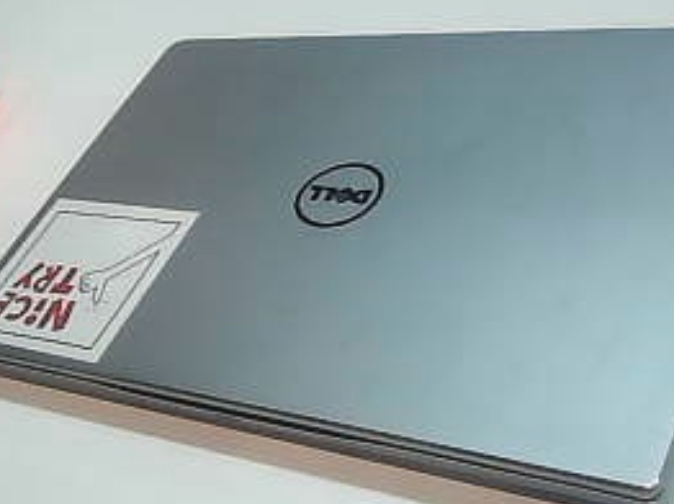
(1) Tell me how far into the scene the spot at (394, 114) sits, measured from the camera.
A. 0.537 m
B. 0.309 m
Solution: A. 0.537 m
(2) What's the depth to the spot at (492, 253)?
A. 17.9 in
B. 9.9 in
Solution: A. 17.9 in
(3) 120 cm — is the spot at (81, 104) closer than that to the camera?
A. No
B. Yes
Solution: B. Yes
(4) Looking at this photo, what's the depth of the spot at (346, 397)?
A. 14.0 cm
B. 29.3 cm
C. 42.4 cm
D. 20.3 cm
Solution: C. 42.4 cm
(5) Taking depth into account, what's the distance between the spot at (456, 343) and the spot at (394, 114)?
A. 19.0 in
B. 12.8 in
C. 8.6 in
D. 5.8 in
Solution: D. 5.8 in
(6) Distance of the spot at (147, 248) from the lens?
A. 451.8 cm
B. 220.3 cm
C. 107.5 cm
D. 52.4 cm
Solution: D. 52.4 cm
